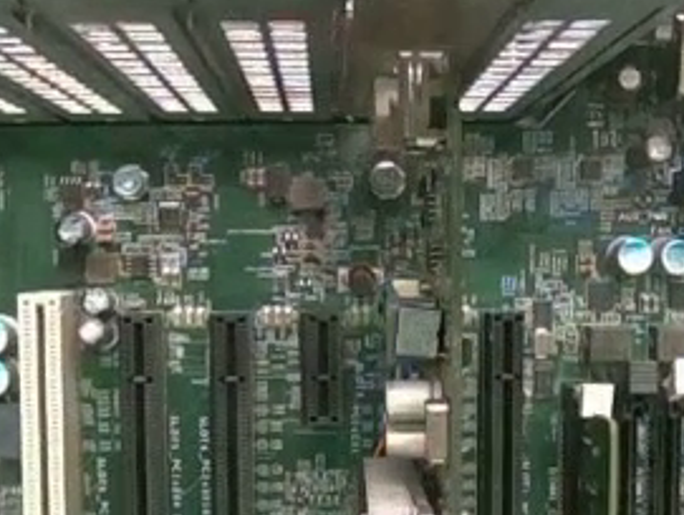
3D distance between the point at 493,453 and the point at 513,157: 68 mm
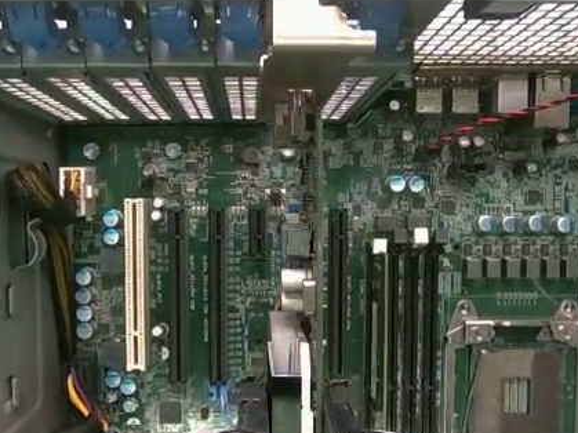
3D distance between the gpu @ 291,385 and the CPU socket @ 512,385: 198 mm
